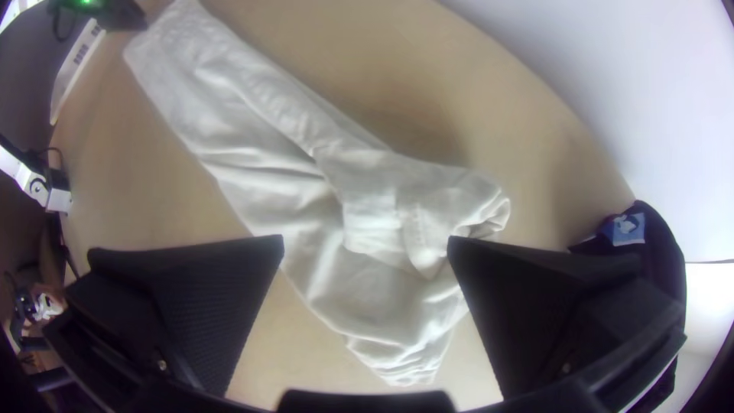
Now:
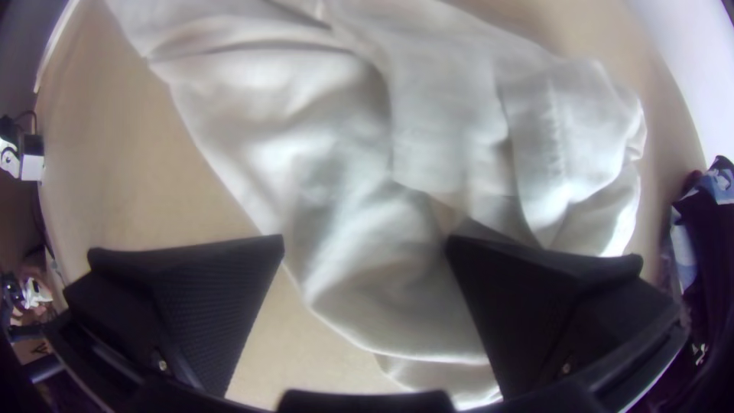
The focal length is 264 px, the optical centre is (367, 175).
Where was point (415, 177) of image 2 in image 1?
[356, 246]
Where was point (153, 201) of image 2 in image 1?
hidden
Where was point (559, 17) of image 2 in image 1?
[470, 126]
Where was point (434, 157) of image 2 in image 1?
[364, 238]
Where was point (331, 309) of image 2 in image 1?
[319, 307]
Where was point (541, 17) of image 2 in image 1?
[455, 131]
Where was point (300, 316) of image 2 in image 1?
[301, 316]
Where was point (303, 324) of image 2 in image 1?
[303, 322]
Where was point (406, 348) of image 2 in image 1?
[357, 328]
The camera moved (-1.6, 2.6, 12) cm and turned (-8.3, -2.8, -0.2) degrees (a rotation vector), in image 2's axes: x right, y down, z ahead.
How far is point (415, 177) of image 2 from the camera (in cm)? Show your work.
In image 1: (356, 246)
Lens distortion: small
With the camera's turn undone = (356, 246) rotated by (8.3, 2.8, 0.2) degrees = (369, 206)
Shift in x = 369 − 415 = -46 px
Pixels from centre = 369 − 367 = 2 px
Depth = (focal length × move right − pixels from centre × move ahead) ÷ shift = (264 × (-1.6) − 2 × 12) ÷ (-46) = (-422.4 − 24) ÷ (-46) = -446.4 ÷ (-46) = 9.7 cm
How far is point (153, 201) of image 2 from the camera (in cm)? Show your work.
In image 1: hidden, so can't triangulate
Depth ≈ 14.1 cm
